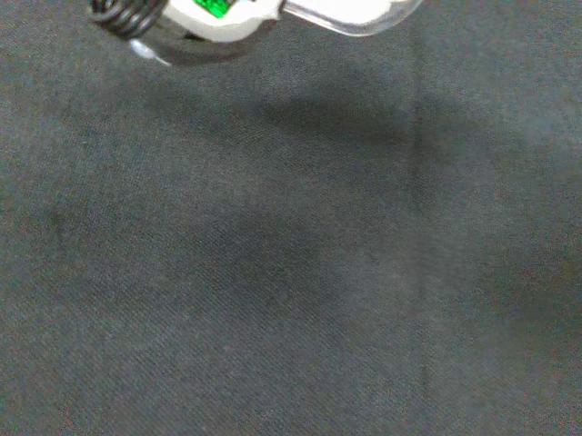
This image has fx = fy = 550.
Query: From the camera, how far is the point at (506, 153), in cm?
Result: 17.0cm
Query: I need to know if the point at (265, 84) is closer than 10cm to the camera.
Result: no
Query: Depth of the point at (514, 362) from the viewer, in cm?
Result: 13.7cm
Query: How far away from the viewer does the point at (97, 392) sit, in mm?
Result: 119mm
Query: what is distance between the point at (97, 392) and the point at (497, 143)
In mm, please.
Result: 131mm
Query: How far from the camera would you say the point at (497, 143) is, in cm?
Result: 17.1cm
